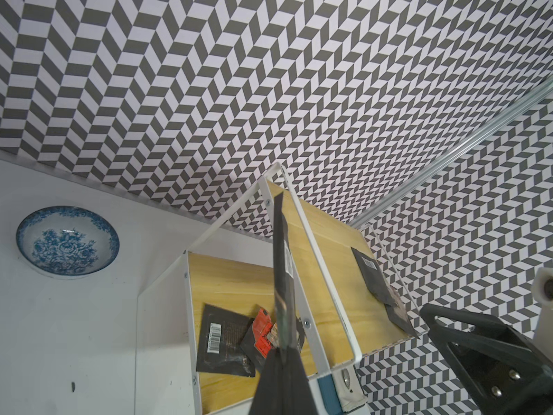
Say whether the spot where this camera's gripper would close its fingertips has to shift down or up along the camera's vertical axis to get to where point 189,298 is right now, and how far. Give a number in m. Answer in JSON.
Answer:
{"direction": "down", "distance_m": 0.065}

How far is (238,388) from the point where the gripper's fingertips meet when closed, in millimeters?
263

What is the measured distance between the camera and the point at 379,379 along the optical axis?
0.791 m

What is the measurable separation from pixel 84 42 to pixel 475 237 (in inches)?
40.06

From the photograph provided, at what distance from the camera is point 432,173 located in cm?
84.7

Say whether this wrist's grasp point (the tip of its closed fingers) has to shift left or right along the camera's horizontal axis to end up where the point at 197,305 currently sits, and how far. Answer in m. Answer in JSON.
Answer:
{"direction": "left", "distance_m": 0.107}

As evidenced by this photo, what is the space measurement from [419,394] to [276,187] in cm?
84.1

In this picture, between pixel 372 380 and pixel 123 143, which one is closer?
pixel 123 143

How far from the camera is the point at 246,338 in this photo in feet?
1.092

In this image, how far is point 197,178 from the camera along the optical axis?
580mm

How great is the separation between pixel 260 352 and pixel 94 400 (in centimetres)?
24.0

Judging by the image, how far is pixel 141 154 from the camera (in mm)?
485

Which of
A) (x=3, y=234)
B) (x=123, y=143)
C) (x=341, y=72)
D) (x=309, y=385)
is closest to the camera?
(x=309, y=385)

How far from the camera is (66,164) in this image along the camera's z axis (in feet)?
1.473

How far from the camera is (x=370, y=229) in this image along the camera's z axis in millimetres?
935

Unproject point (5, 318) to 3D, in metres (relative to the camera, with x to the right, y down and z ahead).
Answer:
(-0.359, 0.137, 0.289)

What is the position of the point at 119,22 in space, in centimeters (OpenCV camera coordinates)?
(-22.2, -24.2, 33.3)

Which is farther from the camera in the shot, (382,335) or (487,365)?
(382,335)

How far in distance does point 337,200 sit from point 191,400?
2.238 ft

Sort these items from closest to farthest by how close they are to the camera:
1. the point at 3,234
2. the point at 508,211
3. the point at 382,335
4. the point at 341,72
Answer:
1. the point at 382,335
2. the point at 3,234
3. the point at 341,72
4. the point at 508,211

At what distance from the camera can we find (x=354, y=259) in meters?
0.375

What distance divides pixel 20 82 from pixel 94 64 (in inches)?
4.24

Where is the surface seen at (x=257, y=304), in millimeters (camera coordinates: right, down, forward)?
(-33, 160, 394)

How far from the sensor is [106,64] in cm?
36.2

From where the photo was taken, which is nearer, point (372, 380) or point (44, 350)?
point (44, 350)

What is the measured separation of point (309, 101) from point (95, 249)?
501mm

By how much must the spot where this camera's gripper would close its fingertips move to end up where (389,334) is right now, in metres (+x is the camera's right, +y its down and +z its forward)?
(0.153, 0.105, 0.216)
